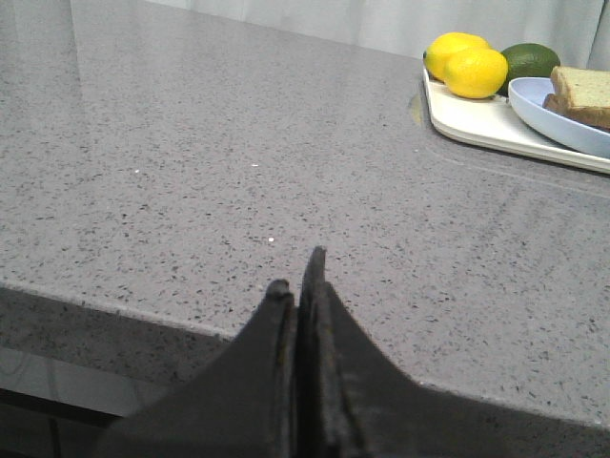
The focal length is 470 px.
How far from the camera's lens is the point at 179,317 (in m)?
0.189

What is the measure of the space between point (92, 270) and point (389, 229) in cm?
15.8

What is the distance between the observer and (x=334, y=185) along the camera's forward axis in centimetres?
31.2

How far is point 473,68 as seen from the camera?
52.8cm

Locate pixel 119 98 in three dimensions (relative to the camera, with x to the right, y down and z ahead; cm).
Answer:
(-15.1, -8.8, 38.1)

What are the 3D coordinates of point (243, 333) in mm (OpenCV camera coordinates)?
(-12, 25, 92)

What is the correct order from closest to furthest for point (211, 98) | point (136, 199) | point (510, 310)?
point (510, 310) → point (136, 199) → point (211, 98)

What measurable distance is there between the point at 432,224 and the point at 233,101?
22.1 centimetres

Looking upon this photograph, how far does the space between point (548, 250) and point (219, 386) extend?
26.6 centimetres

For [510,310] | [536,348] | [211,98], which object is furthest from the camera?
[211,98]

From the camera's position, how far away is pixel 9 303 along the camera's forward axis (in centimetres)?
19.1

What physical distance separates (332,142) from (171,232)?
0.584 feet

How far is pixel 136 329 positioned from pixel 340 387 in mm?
139

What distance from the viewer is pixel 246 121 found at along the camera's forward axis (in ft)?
1.262

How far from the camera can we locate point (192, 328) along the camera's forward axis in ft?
0.608

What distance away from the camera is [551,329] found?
0.221m

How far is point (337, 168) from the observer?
0.336 m

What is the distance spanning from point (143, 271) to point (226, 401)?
0.156 meters

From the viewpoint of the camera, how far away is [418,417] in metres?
0.064

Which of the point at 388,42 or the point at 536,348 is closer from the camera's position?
the point at 536,348

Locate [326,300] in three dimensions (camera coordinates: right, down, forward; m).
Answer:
(0.005, 0.021, 0.106)

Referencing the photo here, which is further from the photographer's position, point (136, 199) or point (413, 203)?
point (413, 203)

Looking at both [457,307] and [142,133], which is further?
[142,133]
